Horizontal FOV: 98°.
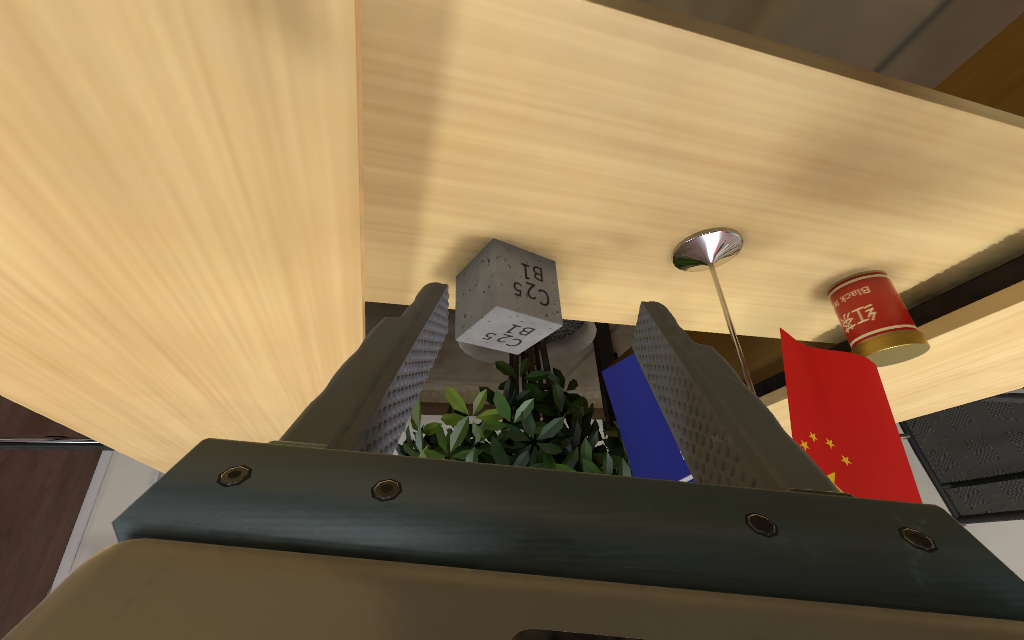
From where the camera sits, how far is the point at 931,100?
16.41 inches

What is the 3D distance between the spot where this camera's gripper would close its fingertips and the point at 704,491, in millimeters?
137

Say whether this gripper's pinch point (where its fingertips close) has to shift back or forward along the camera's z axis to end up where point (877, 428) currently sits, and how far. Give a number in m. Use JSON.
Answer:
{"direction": "forward", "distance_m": 0.285}

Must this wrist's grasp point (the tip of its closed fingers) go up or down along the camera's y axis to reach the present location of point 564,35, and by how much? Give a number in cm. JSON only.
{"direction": "up", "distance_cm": 21.7}

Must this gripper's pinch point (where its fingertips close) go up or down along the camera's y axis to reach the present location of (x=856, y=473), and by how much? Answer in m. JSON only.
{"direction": "down", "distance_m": 0.163}

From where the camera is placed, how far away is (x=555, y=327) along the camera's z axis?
558mm

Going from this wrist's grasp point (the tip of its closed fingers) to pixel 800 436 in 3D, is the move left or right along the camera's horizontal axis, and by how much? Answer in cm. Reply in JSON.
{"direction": "right", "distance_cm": 29.7}

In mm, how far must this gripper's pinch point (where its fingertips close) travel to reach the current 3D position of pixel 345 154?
217

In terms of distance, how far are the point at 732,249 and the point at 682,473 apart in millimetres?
302

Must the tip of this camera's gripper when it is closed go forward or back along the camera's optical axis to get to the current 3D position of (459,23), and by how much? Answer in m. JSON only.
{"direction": "forward", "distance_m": 0.125}

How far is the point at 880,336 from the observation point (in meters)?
0.626

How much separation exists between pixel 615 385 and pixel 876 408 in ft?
0.969

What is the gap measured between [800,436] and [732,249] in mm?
240

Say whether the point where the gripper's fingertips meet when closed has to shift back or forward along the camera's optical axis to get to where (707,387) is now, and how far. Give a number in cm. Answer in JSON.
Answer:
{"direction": "back", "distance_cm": 7.6}

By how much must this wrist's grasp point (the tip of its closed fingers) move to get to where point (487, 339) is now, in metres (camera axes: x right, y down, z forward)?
(-0.045, 0.027, 0.369)

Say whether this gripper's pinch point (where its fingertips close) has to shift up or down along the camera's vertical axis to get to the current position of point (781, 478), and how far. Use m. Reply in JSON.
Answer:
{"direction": "down", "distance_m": 0.035}

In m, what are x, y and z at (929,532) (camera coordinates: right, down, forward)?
(0.066, 0.034, 0.071)

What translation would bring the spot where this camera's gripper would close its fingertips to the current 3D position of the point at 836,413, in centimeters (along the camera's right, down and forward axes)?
(35.2, 10.7, 29.8)

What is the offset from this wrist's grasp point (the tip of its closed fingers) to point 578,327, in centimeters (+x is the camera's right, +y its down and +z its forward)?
(20.3, 2.6, 125.6)

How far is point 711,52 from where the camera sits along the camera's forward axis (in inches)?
14.28
